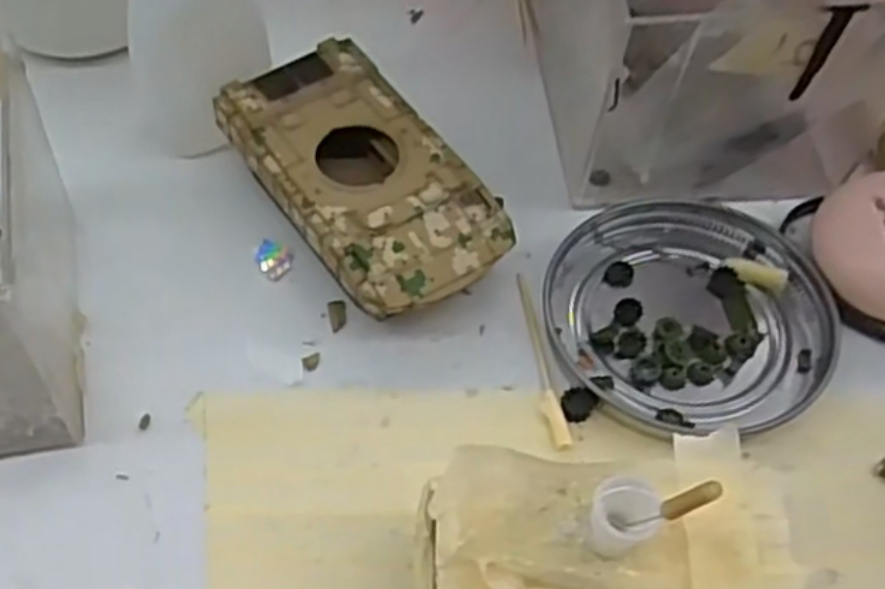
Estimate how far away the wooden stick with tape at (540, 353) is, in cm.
26.6
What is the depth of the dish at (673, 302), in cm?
27.0
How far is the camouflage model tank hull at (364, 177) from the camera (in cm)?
28.4
